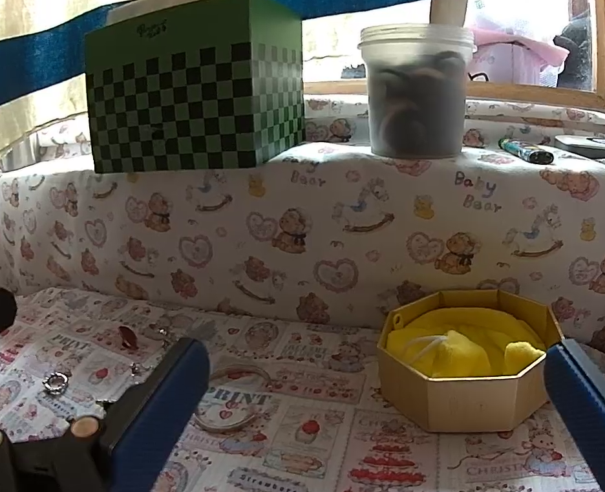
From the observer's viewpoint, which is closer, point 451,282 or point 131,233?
point 451,282

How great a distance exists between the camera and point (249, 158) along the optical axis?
11.12 inches

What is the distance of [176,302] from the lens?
38.4 cm

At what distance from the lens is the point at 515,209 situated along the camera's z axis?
0.821 feet

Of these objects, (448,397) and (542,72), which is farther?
(542,72)

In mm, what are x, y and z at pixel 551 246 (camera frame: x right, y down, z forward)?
(182, 2, 250)

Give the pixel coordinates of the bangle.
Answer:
[232,402]

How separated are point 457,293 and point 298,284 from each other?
0.13 meters

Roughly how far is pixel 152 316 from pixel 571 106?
1.596ft

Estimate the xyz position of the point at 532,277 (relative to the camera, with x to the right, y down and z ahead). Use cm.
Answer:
(17.7, 2.6, 26.9)

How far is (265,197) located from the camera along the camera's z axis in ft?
1.02

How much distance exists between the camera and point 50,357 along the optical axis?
0.943 ft

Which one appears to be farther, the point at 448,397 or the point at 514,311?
the point at 514,311

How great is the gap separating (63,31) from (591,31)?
23.31 inches

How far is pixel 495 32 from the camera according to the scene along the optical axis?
374 millimetres

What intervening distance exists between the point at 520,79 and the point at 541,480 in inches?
16.57

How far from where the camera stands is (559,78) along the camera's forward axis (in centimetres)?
40.3

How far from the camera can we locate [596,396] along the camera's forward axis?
0.07 m
